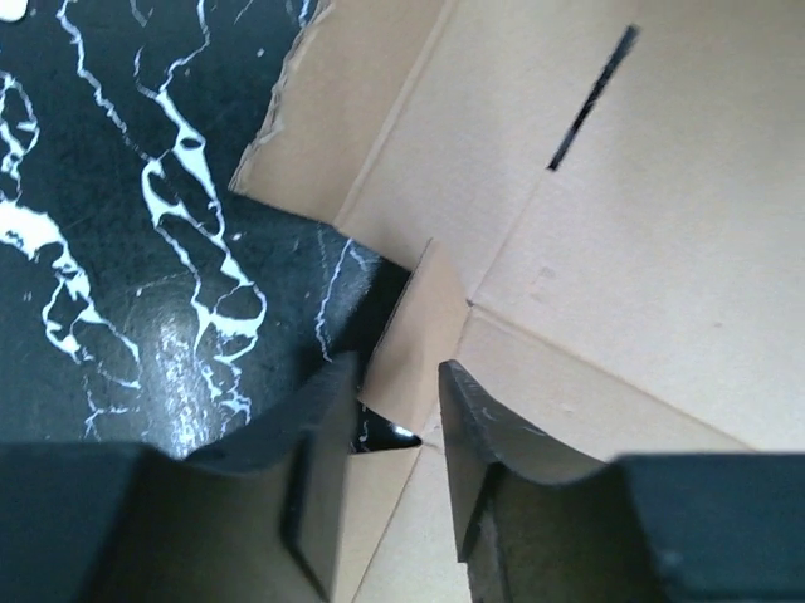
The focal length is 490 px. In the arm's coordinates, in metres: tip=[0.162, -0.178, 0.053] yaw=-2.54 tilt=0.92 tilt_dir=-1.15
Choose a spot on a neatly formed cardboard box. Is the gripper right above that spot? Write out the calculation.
Neatly formed cardboard box: pixel (630, 277)
Spot straight below the gripper: (372, 358)
Gap right in the picture: about 0.102 m
Gap up in the picture: about 0.033 m
Picture right, in the arm's axes = (cos(yaw), sin(yaw)) = (cos(-2.54), sin(-2.54)) = (-0.824, -0.566)
Picture up, in the arm's axes = (-sin(yaw), cos(yaw)) = (0.566, -0.824)
Move = gap right * picture right + gap up * picture up = 0.102 * (-0.824, -0.566) + 0.033 * (0.566, -0.824) = (-0.065, -0.085) m
New position = tip + move = (0.162, -0.178) + (-0.065, -0.085) = (0.097, -0.263) m
Distance to move = sqrt((-0.065)^2 + (-0.085)^2) = 0.107 m
Lined up (within 0.02 m)? 0.107 >= 0.02, so no
